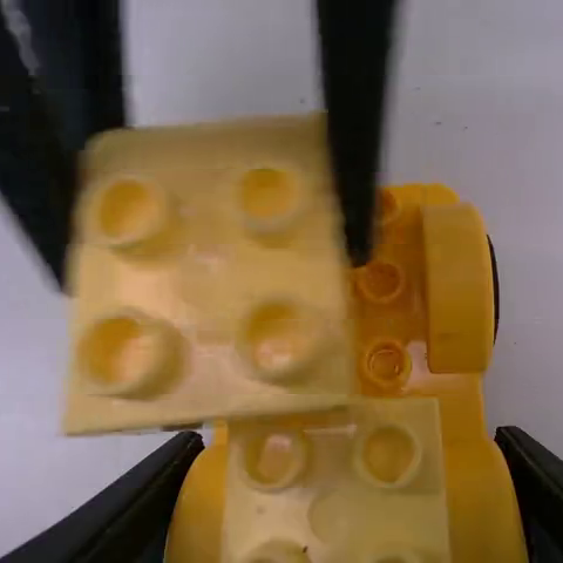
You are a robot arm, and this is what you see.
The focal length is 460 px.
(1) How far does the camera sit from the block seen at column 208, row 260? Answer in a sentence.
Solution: The block seen at column 208, row 260 sits about 5 centimeters away.
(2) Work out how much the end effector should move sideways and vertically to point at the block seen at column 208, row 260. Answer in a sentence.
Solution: Go 2 centimeters left and 5 centimeters up.
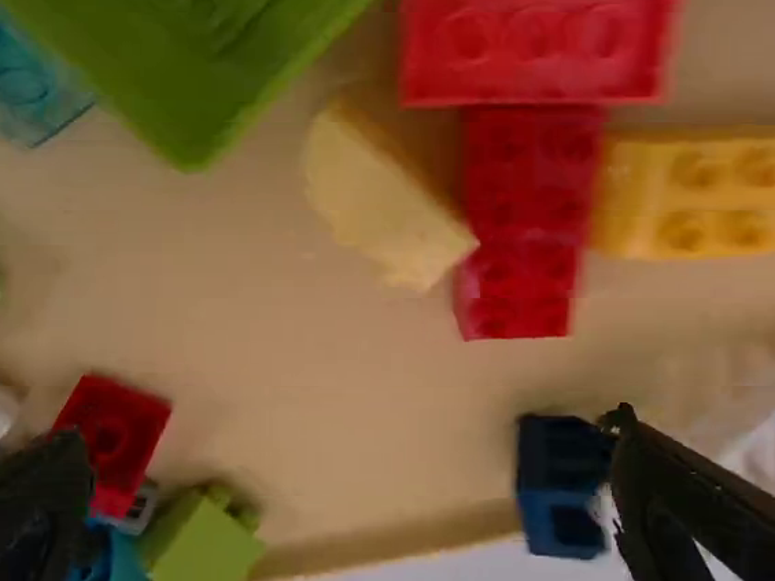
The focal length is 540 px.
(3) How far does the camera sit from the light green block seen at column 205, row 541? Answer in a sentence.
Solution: The light green block seen at column 205, row 541 sits about 19 centimeters away.
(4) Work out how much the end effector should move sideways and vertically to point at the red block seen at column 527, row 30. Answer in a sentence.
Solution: Go 4 centimeters right and 7 centimeters up.
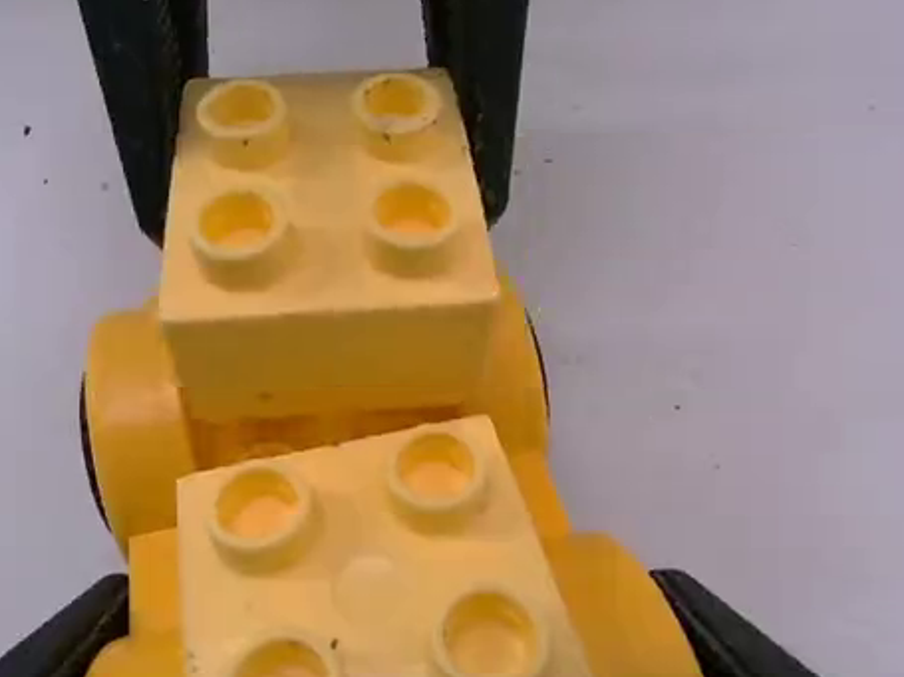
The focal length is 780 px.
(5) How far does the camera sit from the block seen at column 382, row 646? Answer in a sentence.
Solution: The block seen at column 382, row 646 sits about 6 centimeters away.
